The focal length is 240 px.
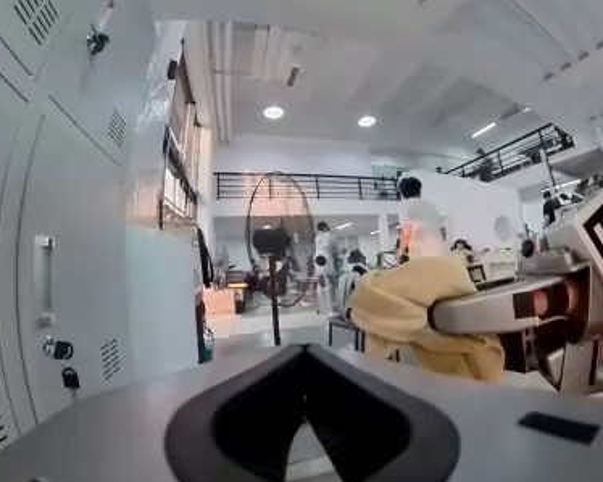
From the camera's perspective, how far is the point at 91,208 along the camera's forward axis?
31.0cm

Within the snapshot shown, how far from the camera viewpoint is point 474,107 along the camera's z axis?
3015mm

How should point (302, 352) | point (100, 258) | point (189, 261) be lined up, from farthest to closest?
point (189, 261), point (100, 258), point (302, 352)

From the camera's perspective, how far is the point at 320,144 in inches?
179.60

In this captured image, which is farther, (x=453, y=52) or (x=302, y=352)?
(x=453, y=52)

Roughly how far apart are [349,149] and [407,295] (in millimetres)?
4874

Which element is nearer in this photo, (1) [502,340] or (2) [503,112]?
(1) [502,340]

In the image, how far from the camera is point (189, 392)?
6.9 centimetres

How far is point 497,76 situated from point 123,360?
3234mm

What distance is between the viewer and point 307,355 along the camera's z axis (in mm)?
100

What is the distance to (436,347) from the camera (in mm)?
166

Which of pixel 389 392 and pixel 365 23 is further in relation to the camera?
pixel 365 23

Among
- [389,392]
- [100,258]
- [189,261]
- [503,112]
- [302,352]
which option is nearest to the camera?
[389,392]

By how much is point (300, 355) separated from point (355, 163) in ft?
15.763

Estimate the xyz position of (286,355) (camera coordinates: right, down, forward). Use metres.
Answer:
(-0.006, 0.048, 0.096)

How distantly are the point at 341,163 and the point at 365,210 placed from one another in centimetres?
106.9

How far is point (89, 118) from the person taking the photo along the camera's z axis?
0.272 metres

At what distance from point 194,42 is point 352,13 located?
2.122 m

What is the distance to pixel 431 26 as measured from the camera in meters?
1.384

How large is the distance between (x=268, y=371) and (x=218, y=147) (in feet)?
16.599

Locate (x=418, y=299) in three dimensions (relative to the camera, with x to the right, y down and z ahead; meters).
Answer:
(0.083, 0.042, 0.163)

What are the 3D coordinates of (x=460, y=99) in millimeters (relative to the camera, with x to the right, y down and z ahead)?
(2365, -2087, 2928)

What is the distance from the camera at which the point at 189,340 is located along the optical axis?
88.8cm
